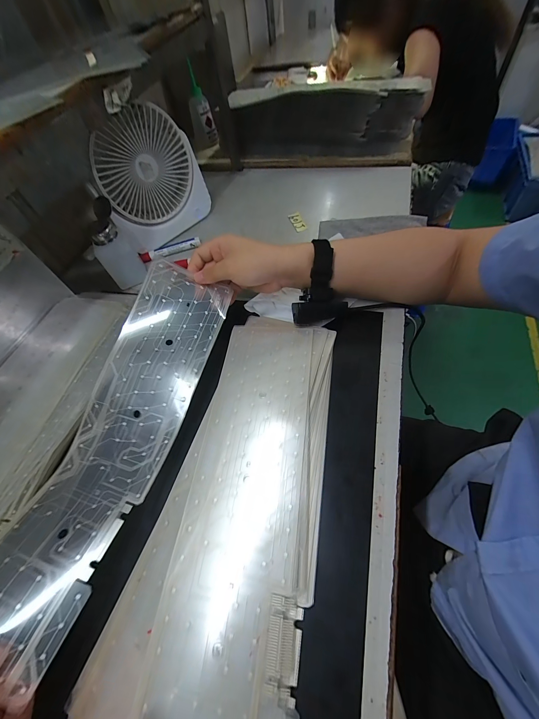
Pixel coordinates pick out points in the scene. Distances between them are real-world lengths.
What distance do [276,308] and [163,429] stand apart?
0.220 meters

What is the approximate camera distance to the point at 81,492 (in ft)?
0.915

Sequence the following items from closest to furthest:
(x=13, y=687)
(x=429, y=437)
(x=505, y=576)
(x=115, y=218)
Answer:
(x=13, y=687), (x=505, y=576), (x=115, y=218), (x=429, y=437)

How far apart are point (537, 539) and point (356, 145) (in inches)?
29.51

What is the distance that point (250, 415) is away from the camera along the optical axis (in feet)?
1.023

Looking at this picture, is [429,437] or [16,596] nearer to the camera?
[16,596]

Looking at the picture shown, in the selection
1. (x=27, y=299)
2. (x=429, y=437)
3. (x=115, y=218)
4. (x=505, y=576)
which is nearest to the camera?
(x=505, y=576)

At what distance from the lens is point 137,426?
0.311m

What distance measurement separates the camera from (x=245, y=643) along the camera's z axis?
215mm

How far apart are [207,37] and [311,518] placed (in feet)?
2.476

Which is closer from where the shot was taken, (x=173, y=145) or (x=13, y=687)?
(x=13, y=687)

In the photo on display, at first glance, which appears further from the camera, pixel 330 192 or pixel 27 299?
pixel 330 192

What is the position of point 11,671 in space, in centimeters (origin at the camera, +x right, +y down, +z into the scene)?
(-19.2, 23.2, 20.3)

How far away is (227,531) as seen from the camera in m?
0.254

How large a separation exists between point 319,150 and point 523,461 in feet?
2.375

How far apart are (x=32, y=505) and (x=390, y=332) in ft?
1.479

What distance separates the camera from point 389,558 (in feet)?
0.791

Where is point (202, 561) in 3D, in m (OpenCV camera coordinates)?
(-0.060, 0.181, 0.244)

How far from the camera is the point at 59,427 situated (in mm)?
311

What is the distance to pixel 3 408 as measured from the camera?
335 mm

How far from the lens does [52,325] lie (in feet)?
1.314

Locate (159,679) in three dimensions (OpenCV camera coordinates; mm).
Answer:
(-84, 245, 210)

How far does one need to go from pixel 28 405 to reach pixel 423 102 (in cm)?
89.9
